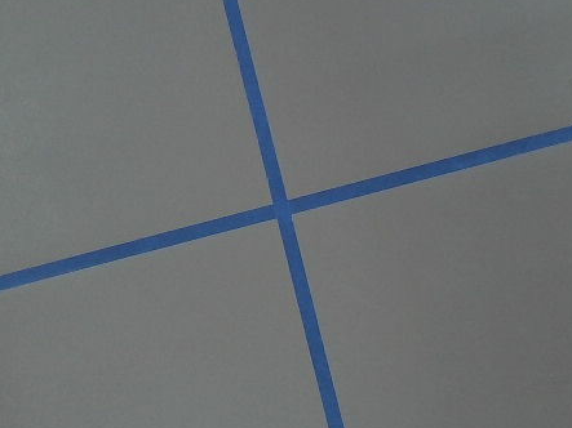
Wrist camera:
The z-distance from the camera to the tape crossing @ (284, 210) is 40 cm.
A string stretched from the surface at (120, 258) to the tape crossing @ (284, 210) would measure 11 cm.
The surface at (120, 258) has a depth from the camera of 41 cm.
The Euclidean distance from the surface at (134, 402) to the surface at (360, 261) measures 17 cm.
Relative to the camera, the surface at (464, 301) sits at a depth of 38 cm.
